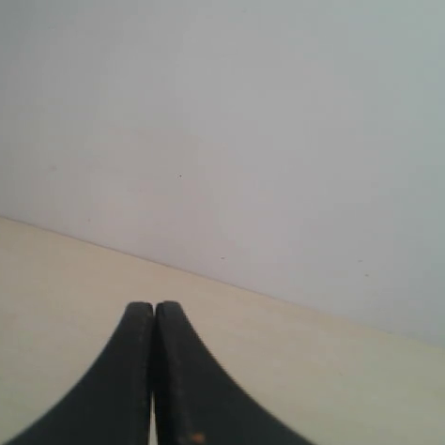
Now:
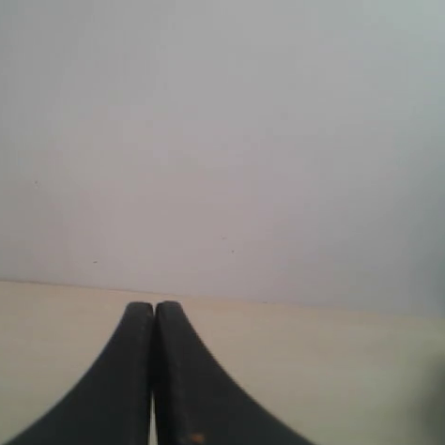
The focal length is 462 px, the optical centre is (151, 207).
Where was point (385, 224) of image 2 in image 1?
out of view
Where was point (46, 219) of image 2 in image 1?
[186, 211]
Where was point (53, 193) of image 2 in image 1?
[197, 189]
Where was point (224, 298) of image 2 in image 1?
[349, 318]
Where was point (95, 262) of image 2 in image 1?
[224, 258]
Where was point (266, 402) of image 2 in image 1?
[374, 438]
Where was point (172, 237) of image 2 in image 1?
[304, 249]
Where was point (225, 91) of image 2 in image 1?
[392, 115]
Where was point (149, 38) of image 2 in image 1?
[319, 54]
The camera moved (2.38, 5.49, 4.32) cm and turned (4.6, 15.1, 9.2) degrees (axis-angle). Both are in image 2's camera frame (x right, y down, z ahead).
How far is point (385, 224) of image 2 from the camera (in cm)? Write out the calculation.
In image 1: out of view, so can't triangulate
Depth by eye ~ 67.5 cm
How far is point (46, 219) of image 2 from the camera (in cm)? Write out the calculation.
In image 1: (186, 211)
Lens distortion: small
With the camera's turn undone = (186, 211) rotated by (-4.6, -15.1, -9.2) degrees = (67, 253)
Parallax in y = 253 - 219 = 34 px
Pixels from centre = 253 - 207 = 46 px
Depth = (focal length * move down - pixels from centre * move ahead) / parallax = (462 * 5.49 - 46 * 4.32) / 34 = (2536.38 - 198.72) / 34 = 2337.66 / 34 = 68.8 cm
